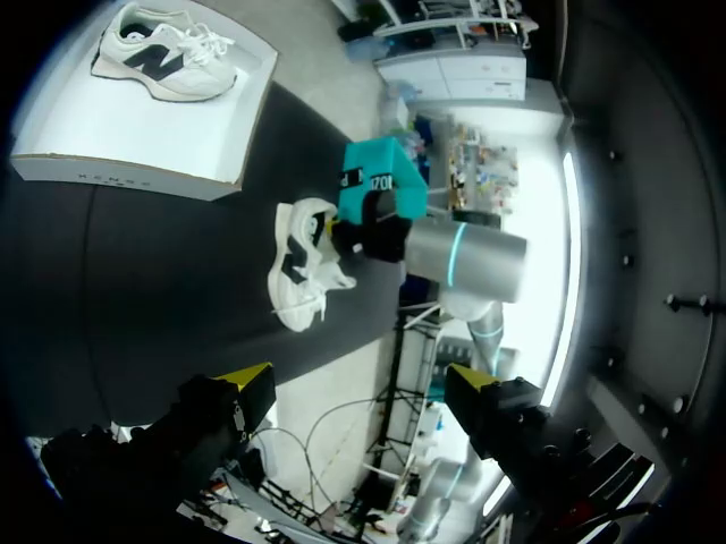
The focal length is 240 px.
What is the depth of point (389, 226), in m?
0.376
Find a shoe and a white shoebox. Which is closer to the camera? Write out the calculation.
Shoe: pixel (306, 271), depth: about 45.1 cm
White shoebox: pixel (202, 159), depth: about 29.8 cm
Comparison: 29.8 < 45.1
Closer to the camera: white shoebox
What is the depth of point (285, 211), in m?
0.477
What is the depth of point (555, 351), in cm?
241.5
